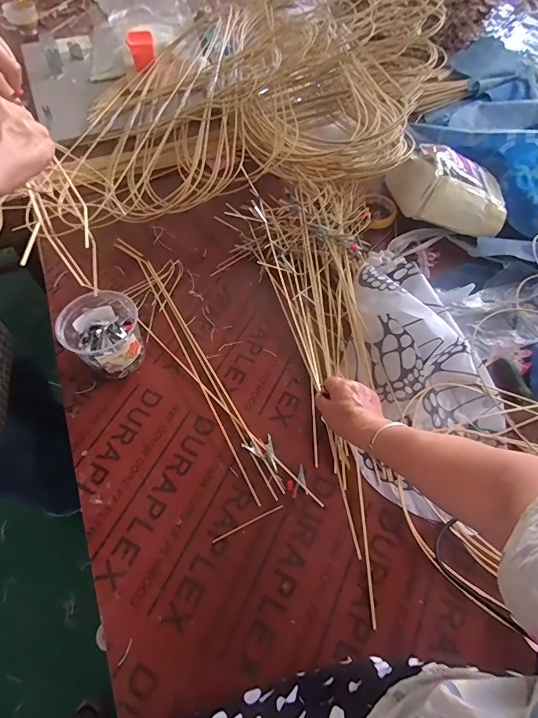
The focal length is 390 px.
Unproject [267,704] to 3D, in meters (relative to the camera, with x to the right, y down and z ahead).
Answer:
(-0.001, 0.347, 0.390)

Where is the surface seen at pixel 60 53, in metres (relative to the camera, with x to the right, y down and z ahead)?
(-0.617, -0.906, 1.152)

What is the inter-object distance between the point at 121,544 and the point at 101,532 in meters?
0.034

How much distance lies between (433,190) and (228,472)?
64.0 centimetres

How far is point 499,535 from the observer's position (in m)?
0.352

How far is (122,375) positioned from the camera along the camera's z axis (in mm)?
658

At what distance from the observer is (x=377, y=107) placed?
81.3cm

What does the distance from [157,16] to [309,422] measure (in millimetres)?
1476

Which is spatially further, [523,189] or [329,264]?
[523,189]

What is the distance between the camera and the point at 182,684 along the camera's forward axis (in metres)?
0.456

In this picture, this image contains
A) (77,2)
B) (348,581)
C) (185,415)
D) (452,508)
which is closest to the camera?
(452,508)

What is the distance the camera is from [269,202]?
2.763ft

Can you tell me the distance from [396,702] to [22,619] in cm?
114.9

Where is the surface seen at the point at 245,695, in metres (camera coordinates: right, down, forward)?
(-0.026, 0.376, 0.434)

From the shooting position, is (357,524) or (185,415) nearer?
(357,524)

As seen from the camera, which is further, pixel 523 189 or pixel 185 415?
pixel 523 189

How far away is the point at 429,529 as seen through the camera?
1.759ft

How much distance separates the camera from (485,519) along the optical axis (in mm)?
359

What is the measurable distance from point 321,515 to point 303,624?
13.1 cm

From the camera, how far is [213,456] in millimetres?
591

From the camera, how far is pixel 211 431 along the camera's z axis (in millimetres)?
611

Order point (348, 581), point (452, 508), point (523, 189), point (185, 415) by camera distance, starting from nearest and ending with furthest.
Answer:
point (452, 508), point (348, 581), point (185, 415), point (523, 189)

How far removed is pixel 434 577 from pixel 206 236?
772mm
